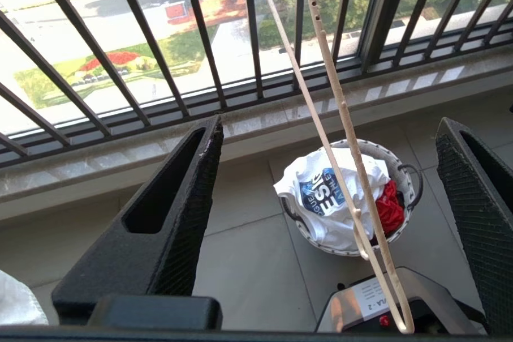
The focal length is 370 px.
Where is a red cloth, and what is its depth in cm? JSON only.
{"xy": [386, 204], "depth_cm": 107.2}
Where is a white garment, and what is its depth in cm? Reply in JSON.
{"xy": [309, 188], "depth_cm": 108.6}
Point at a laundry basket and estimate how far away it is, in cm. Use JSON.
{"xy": [401, 182], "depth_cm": 116.1}
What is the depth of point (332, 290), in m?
1.319
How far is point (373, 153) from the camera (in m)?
1.192
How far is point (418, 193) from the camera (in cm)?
106.0
